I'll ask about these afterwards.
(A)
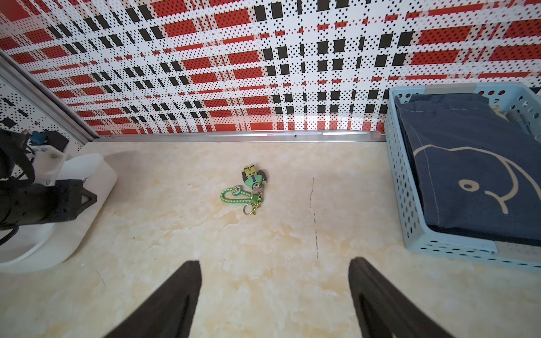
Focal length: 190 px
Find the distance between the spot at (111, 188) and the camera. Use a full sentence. From the lens, the spot at (111, 188) is about 47.9 centimeters away.
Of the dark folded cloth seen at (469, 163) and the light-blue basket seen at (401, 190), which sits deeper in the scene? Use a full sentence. Measured from the camera, the farther of the dark folded cloth seen at (469, 163) and the light-blue basket seen at (401, 190) is the light-blue basket.
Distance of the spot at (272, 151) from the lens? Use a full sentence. The spot at (272, 151) sits 46.4 centimeters from the camera.
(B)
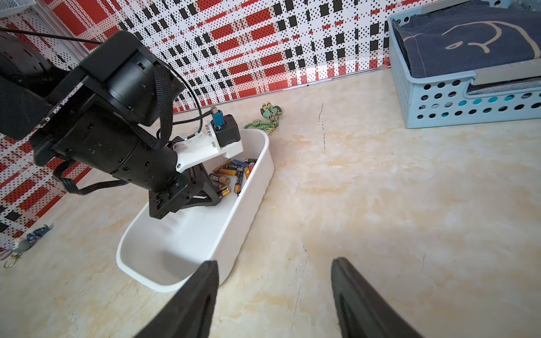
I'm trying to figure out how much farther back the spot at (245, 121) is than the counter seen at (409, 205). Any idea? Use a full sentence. Taking the counter seen at (409, 205) as the reference, the spot at (245, 121) is farther away by 27.6 centimeters.
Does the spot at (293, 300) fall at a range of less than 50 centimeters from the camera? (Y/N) Y
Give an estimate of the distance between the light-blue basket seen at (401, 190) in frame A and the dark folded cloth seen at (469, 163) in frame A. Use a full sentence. The segment joining the light-blue basket seen at (401, 190) in frame A and the dark folded cloth seen at (469, 163) in frame A has a length of 8.7 centimeters.
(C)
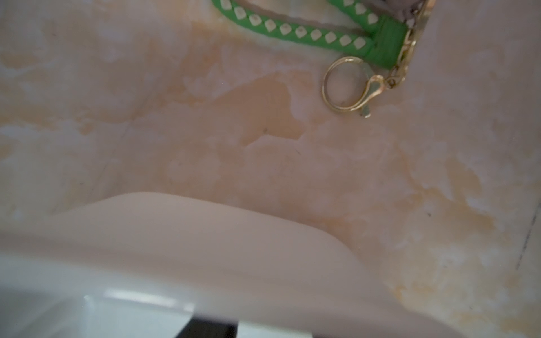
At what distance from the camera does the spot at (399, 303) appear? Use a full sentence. The camera sees the spot at (399, 303) at a depth of 11.1 centimeters.
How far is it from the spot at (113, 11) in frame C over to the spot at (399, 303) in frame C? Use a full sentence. The direct distance between the spot at (113, 11) in frame C and the spot at (399, 303) in frame C works out to 20.0 centimeters.
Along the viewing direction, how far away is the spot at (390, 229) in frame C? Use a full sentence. The spot at (390, 229) in frame C lies at roughly 10.4 centimeters from the camera.
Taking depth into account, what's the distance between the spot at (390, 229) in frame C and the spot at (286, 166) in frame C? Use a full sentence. The straight-line distance between the spot at (390, 229) in frame C and the spot at (286, 166) in frame C is 6.7 centimeters.
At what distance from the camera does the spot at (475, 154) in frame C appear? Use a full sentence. From the lens, the spot at (475, 154) in frame C is about 10.1 centimeters away.
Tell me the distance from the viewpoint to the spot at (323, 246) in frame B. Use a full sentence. As far as I can tell, the spot at (323, 246) in frame B is 23.4 centimeters from the camera.
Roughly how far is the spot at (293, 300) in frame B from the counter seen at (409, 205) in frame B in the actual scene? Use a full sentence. Between the spot at (293, 300) in frame B and the counter seen at (409, 205) in frame B, the distance is 17.4 centimeters.
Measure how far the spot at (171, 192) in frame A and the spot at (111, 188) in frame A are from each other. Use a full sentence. The real-world distance between the spot at (171, 192) in frame A and the spot at (111, 188) in frame A is approximately 17.8 centimeters.
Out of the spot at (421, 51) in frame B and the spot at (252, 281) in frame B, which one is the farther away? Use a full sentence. Between the spot at (421, 51) in frame B and the spot at (252, 281) in frame B, the more distant from the lens is the spot at (421, 51) in frame B.
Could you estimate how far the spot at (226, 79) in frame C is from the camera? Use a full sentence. The distance between the lens and the spot at (226, 79) in frame C is 8.7 centimeters.
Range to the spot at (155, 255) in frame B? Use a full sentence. Along the camera's viewing axis, the spot at (155, 255) in frame B is 29.3 centimeters out.
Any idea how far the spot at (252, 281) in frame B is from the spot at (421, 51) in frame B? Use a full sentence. The vector from the spot at (252, 281) in frame B to the spot at (421, 51) in frame B has a length of 38.8 centimeters.
